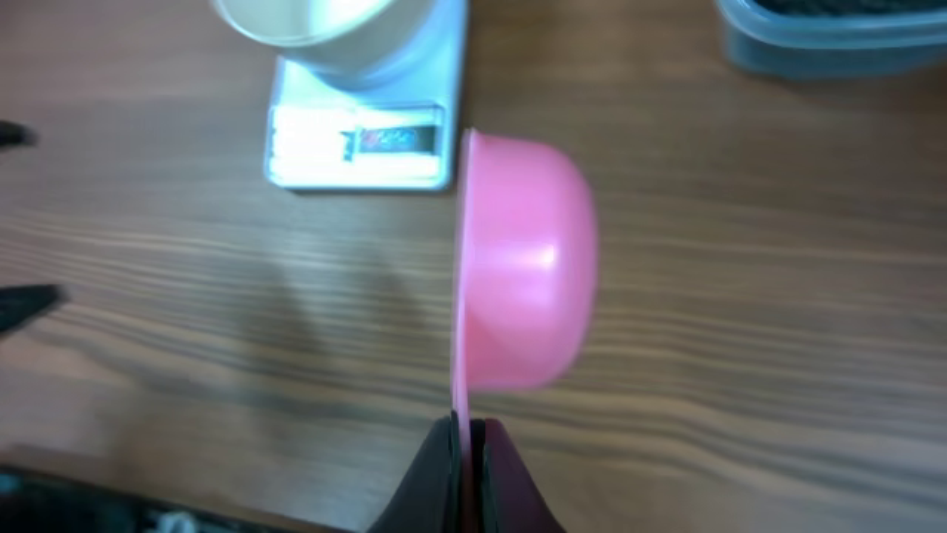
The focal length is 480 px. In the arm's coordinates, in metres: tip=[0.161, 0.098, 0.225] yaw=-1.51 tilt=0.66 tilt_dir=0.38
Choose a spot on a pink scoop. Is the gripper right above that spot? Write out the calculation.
Pink scoop: at (508, 279)
Where the gripper would land: (553, 385)
Error right in the picture ≈ 0.009 m (as if seen from straight overhead; perspective puts the point's pixel left of the landing spot)
Error up in the picture ≈ 0.032 m
Picture right, in the arm's axes = (cos(yaw), sin(yaw)) = (cos(-1.51), sin(-1.51)) = (0.061, -0.998)
Picture up, in the arm's axes = (-sin(yaw), cos(yaw)) = (0.998, 0.061)
Move = error right * picture right + error up * picture up = 0.009 * (0.061, -0.998) + 0.032 * (0.998, 0.061) = (0.032, -0.007) m
Goal = tip + move = (0.161, 0.098) + (0.032, -0.007) = (0.193, 0.091) m
Length of the move = sqrt(0.032^2 + (-0.007)^2) = 0.033 m
Lined up (within 0.02 m)? 0.033 >= 0.02, so no
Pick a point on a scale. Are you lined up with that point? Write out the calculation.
Scale: at (360, 132)
Where the gripper would land: (553, 385)
Error right in the picture ≈ -0.142 m
Error up in the picture ≈ 0.188 m
Picture right, in the arm's axes = (cos(yaw), sin(yaw)) = (cos(-1.51), sin(-1.51)) = (0.061, -0.998)
Picture up, in the arm's axes = (-sin(yaw), cos(yaw)) = (0.998, 0.061)
Move = error right * picture right + error up * picture up = -0.142 * (0.061, -0.998) + 0.188 * (0.998, 0.061) = (0.179, 0.153) m
Goal = tip + move = (0.161, 0.098) + (0.179, 0.153) = (0.340, 0.251) m
Length of the move = sqrt(0.179^2 + 0.153^2) = 0.235 m
Lined up (within 0.02 m)? 0.235 >= 0.02, so no
